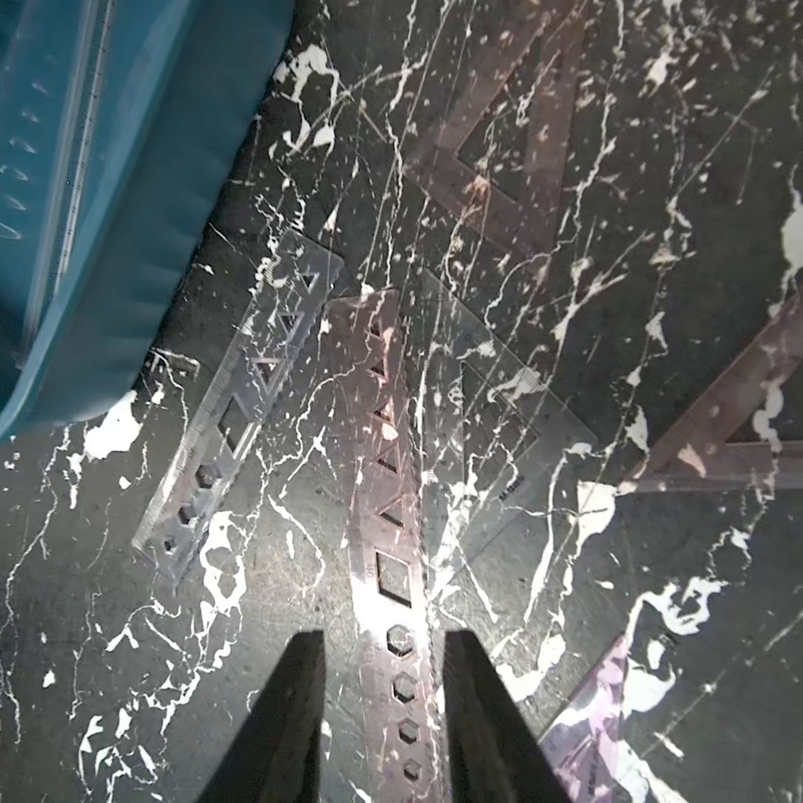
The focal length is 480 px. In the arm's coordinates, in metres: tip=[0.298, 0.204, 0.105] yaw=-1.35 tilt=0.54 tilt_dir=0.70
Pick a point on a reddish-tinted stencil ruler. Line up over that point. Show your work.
Reddish-tinted stencil ruler: at (381, 466)
Where the gripper would land: (466, 525)
Offset right in the image: about -0.035 m
Offset up in the image: about 0.020 m
Image right, in the arm's axes = (cos(yaw), sin(yaw)) = (cos(-1.35), sin(-1.35)) = (0.219, -0.976)
Image up, in the arm's axes = (-sin(yaw), cos(yaw)) = (0.976, 0.219)
Move = offset right * image right + offset up * image up = -0.035 * (0.219, -0.976) + 0.020 * (0.976, 0.219) = (0.012, 0.039) m
New position = tip + move = (0.298, 0.204) + (0.012, 0.039) = (0.310, 0.243) m
Distance to move = sqrt(0.012^2 + 0.039^2) = 0.041 m
Lined up already (within 0.02 m)? 0.041 >= 0.02, so no
